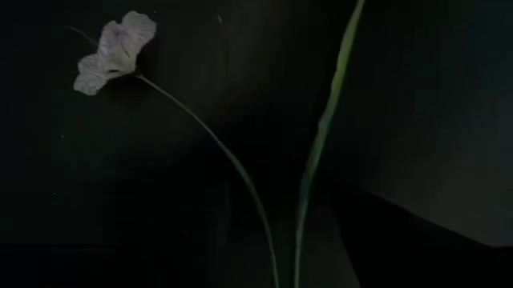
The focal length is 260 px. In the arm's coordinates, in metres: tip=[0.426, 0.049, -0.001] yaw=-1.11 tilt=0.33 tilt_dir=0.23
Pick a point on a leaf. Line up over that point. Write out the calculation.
Leaf: pixel (325, 127)
Going straight down, the gripper lands at: (283, 189)
Gap right in the image: about 0.017 m
Gap up in the image: about 0.025 m
Image right, in the arm's axes = (cos(yaw), sin(yaw)) = (cos(-1.11), sin(-1.11)) = (0.445, -0.896)
Image up, in the arm's axes = (-sin(yaw), cos(yaw)) = (0.896, 0.445)
Move = gap right * image right + gap up * image up = 0.017 * (0.445, -0.896) + 0.025 * (0.896, 0.445) = (0.030, -0.004) m
Target = tip + move = (0.426, 0.049) + (0.030, -0.004) = (0.456, 0.045) m
Distance to move = sqrt(0.030^2 + (-0.004)^2) = 0.030 m
Lined up before the move (within 0.02 m)? 0.030 >= 0.02, so no
